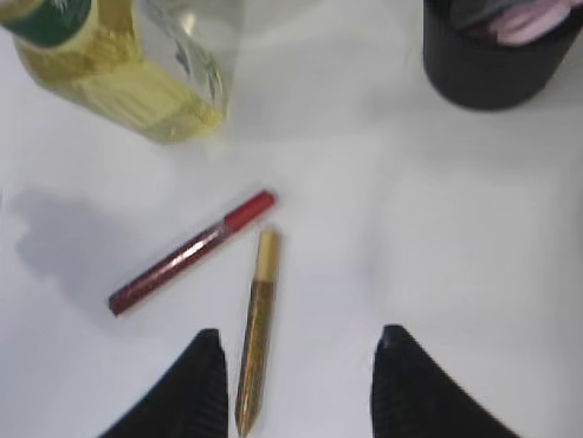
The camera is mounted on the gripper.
What depth would a depth sensor at the camera report for the bottle located at (109, 60)? I need it in cm. No need to be exact. Answer in a sentence.
It's about 27 cm away.
49 cm: is the pen holder located at (509, 31) farther than that from the camera?
No
How distant is the pen holder located at (509, 31) from the gold pen located at (257, 326)? I need it in cm. No need to be exact. Tell me briefly.
Straight line: 21 cm.
Depth check: which is nearer the camera, pixel (190, 414) or pixel (114, 288)? Answer in a sentence.
Pixel (190, 414) is closest.
What's the camera depth reading for the gold pen located at (257, 326)? I need it in cm. No need to be exact. Tell me briefly.
Close to 35 cm.
I'm wondering how far pixel (112, 410) is from the bottle located at (109, 60). I need it in cm. No need to be exact. Tell me briefly.
approx 23 cm
